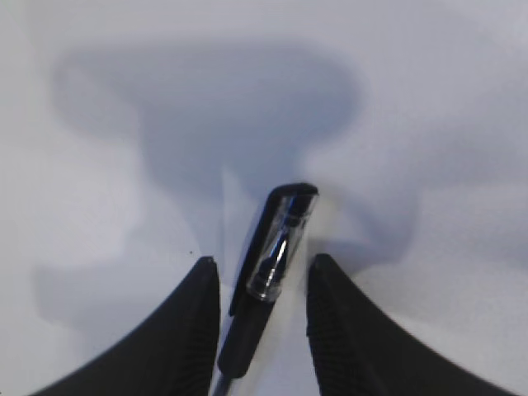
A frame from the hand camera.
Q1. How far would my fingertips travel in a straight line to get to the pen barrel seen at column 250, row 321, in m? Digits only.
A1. 0.016

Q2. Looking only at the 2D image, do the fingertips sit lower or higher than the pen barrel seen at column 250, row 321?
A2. higher

